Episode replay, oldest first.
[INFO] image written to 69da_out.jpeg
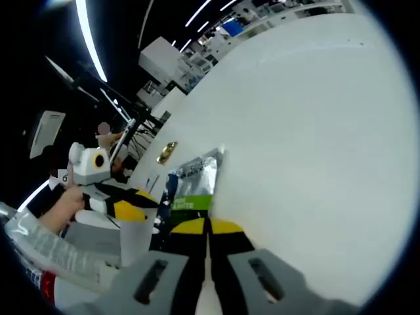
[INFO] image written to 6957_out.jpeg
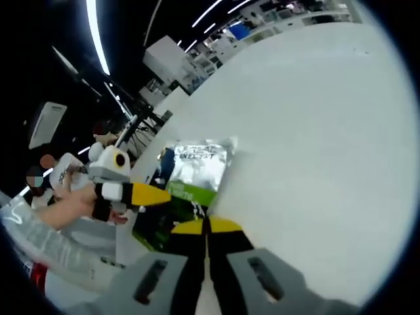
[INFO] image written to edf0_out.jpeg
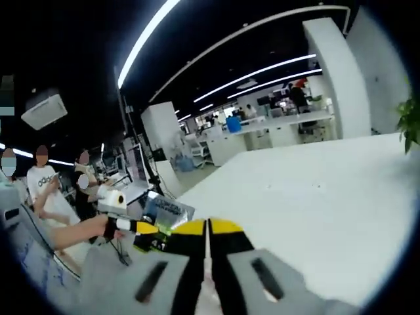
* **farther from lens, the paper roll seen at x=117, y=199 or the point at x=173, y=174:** The point at x=173, y=174.
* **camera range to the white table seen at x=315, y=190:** 39.3 centimeters.
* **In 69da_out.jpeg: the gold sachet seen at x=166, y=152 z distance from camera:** 33.2 centimeters.
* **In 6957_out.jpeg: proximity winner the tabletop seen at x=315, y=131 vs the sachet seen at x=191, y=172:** The tabletop.
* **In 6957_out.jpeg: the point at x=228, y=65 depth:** 56.9 centimeters.
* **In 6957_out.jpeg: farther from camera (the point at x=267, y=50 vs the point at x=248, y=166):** The point at x=267, y=50.
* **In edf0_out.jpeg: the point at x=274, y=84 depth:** 441.3 centimeters.
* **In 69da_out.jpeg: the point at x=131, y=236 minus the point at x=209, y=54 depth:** -223.4 centimeters.
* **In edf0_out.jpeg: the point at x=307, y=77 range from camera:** 351.9 centimeters.
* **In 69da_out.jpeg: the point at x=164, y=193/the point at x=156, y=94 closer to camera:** The point at x=164, y=193.
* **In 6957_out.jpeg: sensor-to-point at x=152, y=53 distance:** 325.0 centimeters.
